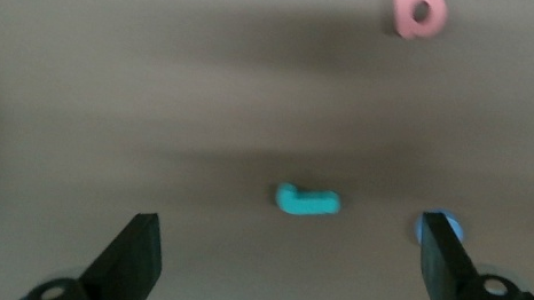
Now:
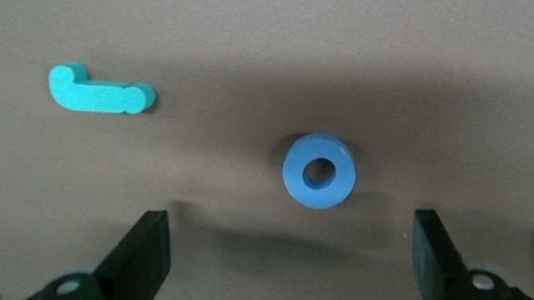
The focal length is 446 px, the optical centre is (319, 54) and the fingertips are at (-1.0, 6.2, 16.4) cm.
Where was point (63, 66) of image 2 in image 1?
[284, 189]
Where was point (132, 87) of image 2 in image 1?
[328, 198]
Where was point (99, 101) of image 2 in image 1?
[310, 208]
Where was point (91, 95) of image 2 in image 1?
[305, 205]
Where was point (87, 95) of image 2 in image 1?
[303, 206]
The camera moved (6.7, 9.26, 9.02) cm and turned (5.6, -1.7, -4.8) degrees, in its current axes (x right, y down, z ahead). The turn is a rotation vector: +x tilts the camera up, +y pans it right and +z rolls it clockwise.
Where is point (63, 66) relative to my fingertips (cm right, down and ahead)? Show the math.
Same point in image 1: (284, 189)
Lens distortion: small
Without the rotation = (284, 189) rotated by (-5.6, 1.7, 4.8) degrees = (283, 235)
Parallax in x = 283 - 63 = 220 px
Pixels from centre = 283 - 319 = -36 px
Depth = (focal length × move right - pixels from centre × move ahead) / parallax = (446 × 6.7 - (-36) × 9.02) / 220 = (2988.2 - (-324.72)) / 220 = 3312.92 / 220 = 15.1 cm
Right of the camera = (x - centre x) × depth / focal length = (63 - 319) × 15.1 / 446 = -8.7 cm
Down from the camera = (y - centre y) × depth / focal length = (66 - 54) × 15.1 / 446 = 0.4 cm
From the fingertips = (right, down, depth) - fingertips = (-8.7, 0.4, 15.1) - (-1.0, 6.2, 16.4) = (-7.7, -5.8, -1.3) cm
Between the fingers? no
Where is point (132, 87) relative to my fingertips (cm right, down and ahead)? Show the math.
Same point in image 1: (328, 198)
Lens distortion: small
Without the rotation = (328, 198) rotated by (-5.6, 1.7, 4.8) degrees = (327, 249)
Parallax in x = 327 - 132 = 195 px
Pixels from centre = 327 - 319 = 8 px
Depth = (focal length × move right - pixels from centre × move ahead) / parallax = (446 × 6.7 - 8 × 9.02) / 195 = (2988.2 - 72.16) / 195 = 2916.04 / 195 = 15.0 cm
Right of the camera = (x - centre x) × depth / focal length = (132 - 319) × 15.0 / 446 = -6.3 cm
Down from the camera = (y - centre y) × depth / focal length = (87 - 54) × 15.0 / 446 = 1.1 cm
From the fingertips = (right, down, depth) - fingertips = (-6.3, 1.1, 15.0) - (-1.0, 6.2, 16.4) = (-5.3, -5.1, -1.4) cm
Between the fingers? no
